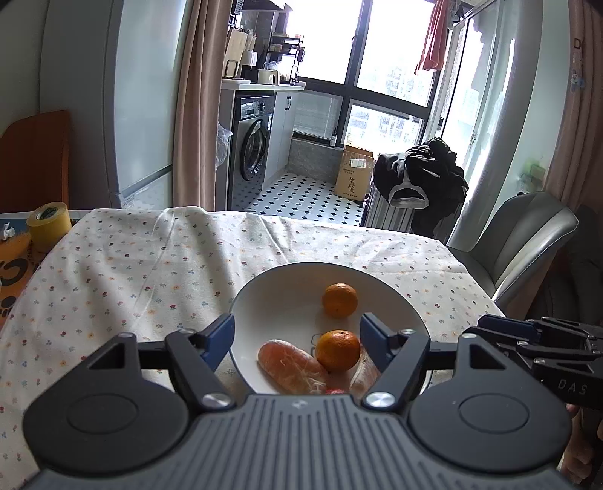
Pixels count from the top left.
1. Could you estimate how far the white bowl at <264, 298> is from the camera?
About 294 millimetres.
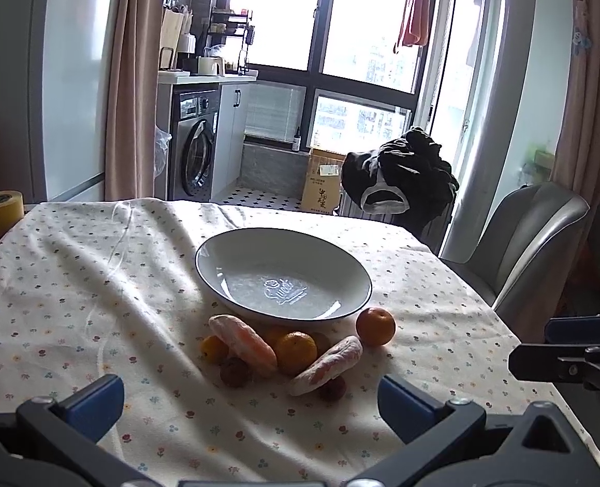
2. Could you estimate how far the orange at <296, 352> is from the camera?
About 330 millimetres.
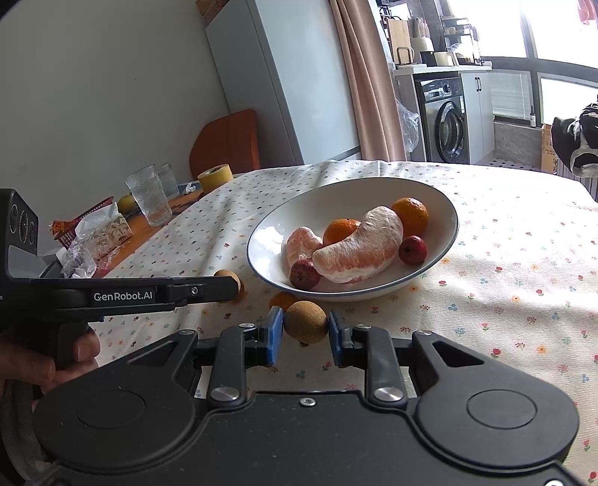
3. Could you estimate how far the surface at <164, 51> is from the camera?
About 1005 millimetres.
